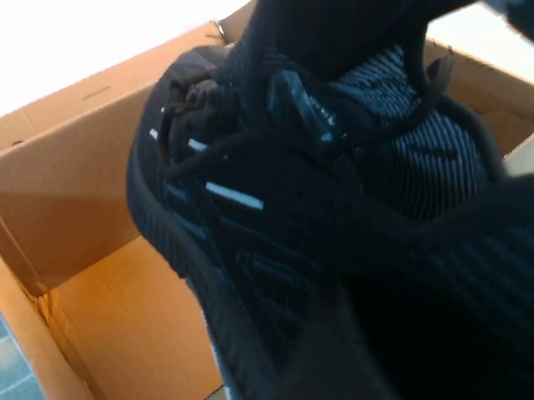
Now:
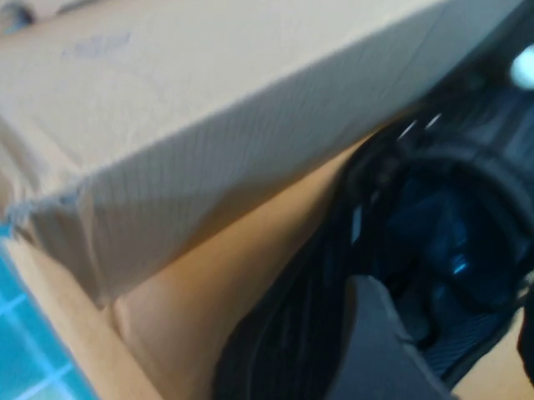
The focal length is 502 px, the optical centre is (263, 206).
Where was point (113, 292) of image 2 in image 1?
[46, 280]
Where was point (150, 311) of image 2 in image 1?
[74, 294]
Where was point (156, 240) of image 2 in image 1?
[58, 233]
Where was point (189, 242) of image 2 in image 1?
[96, 247]
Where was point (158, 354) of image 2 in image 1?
[75, 316]
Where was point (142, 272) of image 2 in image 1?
[64, 266]
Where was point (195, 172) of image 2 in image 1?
[58, 179]
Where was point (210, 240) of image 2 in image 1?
[118, 252]
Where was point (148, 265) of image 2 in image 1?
[66, 259]
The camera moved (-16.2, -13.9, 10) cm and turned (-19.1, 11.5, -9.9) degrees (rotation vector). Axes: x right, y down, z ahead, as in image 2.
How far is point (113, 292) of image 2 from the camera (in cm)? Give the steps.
Match in image 1: (46, 280)
Lens distortion: small
Corrected for the turn = (46, 280) rotated by (19.1, -11.5, 9.9) degrees = (-89, 56)
Disparity in y = 56 − 292 = -236 px
Pixels from centre = 56 − 206 = -150 px
Depth = (focal length × move down − pixels from centre × move ahead) / disparity = (502 × (-13.9) − (-150) × 10) / (-236) = (-6977.8 − (-1500)) / (-236) = -5477.8 / (-236) = 23.2 cm
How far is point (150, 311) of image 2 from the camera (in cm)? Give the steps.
Match in image 1: (74, 294)
Lens distortion: small
Corrected for the turn = (74, 294) rotated by (19.1, -11.5, 9.9) degrees = (-54, 78)
Disparity in y = 78 − 311 = -233 px
Pixels from centre = 78 − 206 = -128 px
Depth = (focal length × move down − pixels from centre × move ahead) / disparity = (502 × (-13.9) − (-128) × 10) / (-233) = (-6977.8 − (-1280)) / (-233) = -5697.8 / (-233) = 24.5 cm
